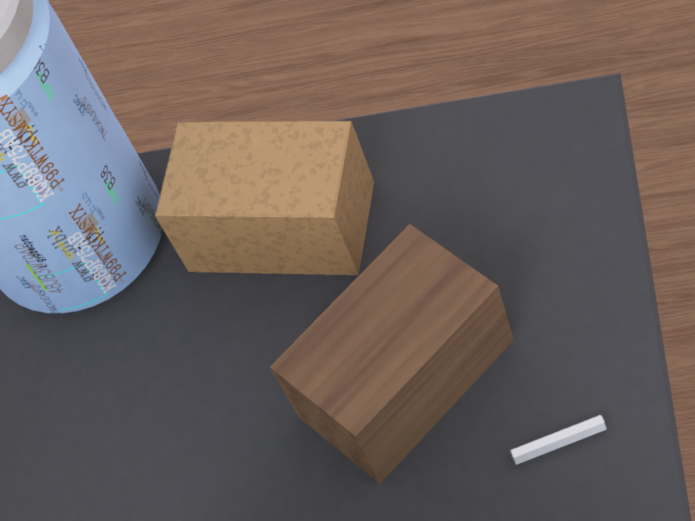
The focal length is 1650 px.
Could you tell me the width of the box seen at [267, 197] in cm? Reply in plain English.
Looks like 8.2 centimetres.
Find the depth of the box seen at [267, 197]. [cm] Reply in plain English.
About 60.2 centimetres from the camera.
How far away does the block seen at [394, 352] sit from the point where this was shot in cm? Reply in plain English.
Its depth is about 56.1 centimetres.
